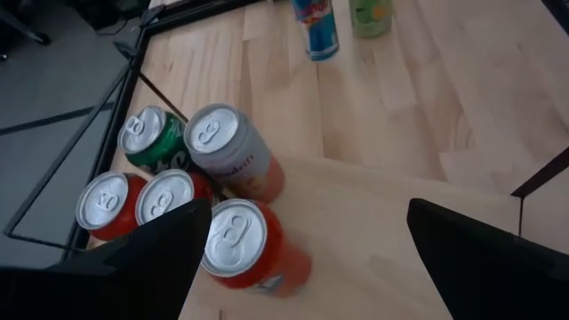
Prompt: To find the green can located at (370, 29) in a copy of this photo flipped top-to-bottom, should you look on the right or left?
[A] left [B] right
Response: B

Prompt: Gripper's trailing side when heading for the green can located at (370, 29), camera view: right or left?
[A] left [B] right
Response: A

Prompt: Suppose the red cylindrical aluminium can located at (176, 187) stays put and the blue-topped can located at (316, 34) gets nudged toward it. Seen from the camera, does the blue-topped can located at (316, 34) slide right or left?
[A] right [B] left
Response: B

Prompt: From the camera's view, is it false that the red cylindrical aluminium can located at (176, 187) is to the left of the gripper?
[A] no [B] yes
Response: A

Prompt: Working up from the photo's lower edge, would the red cylindrical aluminium can located at (176, 187) be met later than the green can located at (370, 29)?
[A] no [B] yes
Response: A

Prompt: If pixels are streamed from the bottom row upward, does the blue-topped can located at (316, 34) arrive after the red cylindrical aluminium can located at (176, 187)?
[A] yes [B] no
Response: A

